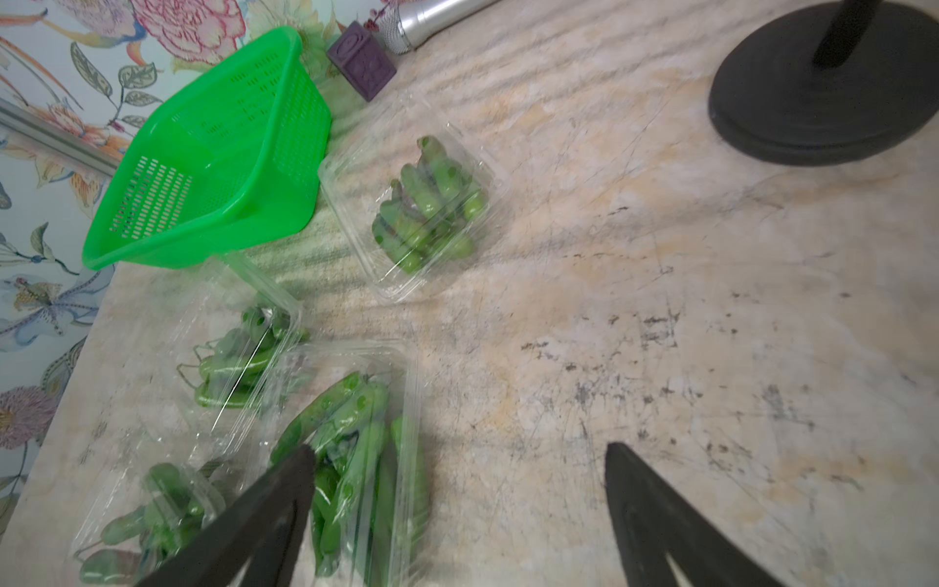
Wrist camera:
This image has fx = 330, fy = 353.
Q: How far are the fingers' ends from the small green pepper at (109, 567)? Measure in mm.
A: 387
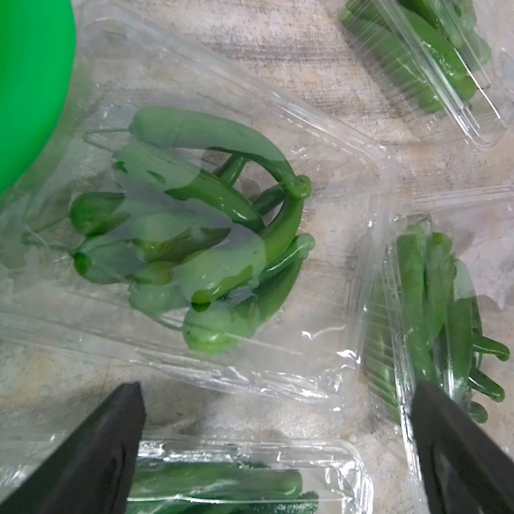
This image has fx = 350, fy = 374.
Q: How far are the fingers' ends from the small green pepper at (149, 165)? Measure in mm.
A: 118
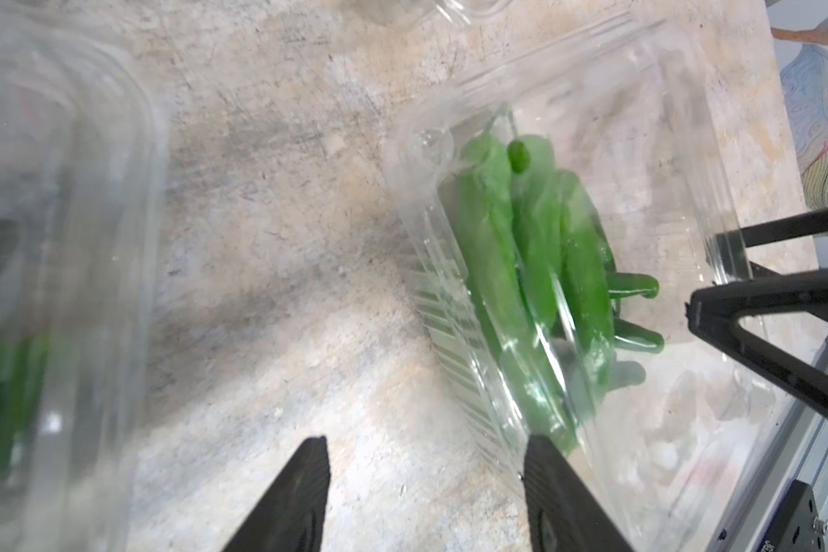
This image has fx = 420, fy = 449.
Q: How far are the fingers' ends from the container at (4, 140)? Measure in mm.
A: 132
